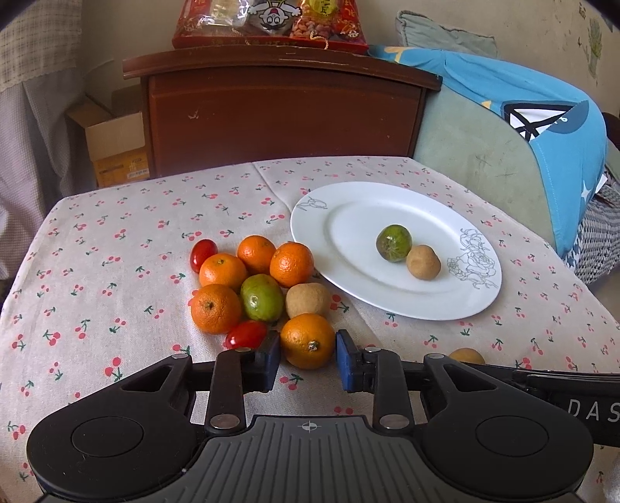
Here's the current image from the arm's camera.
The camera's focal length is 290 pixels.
> Would you say the green fruit seen at x=393, y=243 is wider than 60 millimetres? Return a boolean.
False
> Tell me the distance from the camera to the dark wooden cabinet. Roughly is fine. Tell me briefly.
365 millimetres.
> Tell which is farther away: the cardboard box or the brown fruit seen at x=423, y=262. Tell me briefly.
The cardboard box.
> Estimate the camera's range to the white plate. Roughly is fine. Tell me briefly.
Around 192 millimetres.
> In this picture, how far from the camera is the cherry-print cloth? Roughly is fine. Answer in a sentence.
It's about 197 millimetres away.
